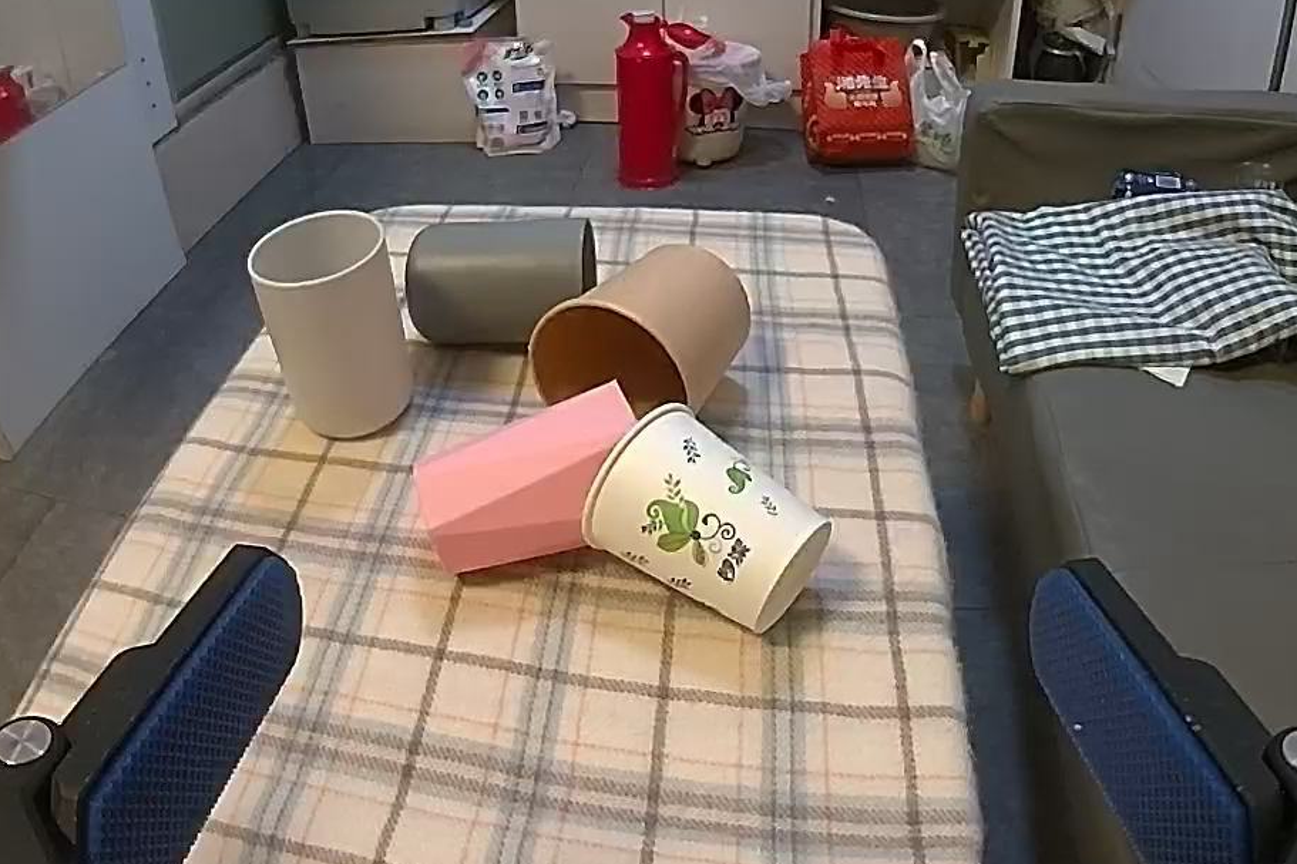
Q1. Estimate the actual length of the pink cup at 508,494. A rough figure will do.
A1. 8 cm

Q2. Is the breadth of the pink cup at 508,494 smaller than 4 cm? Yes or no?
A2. No

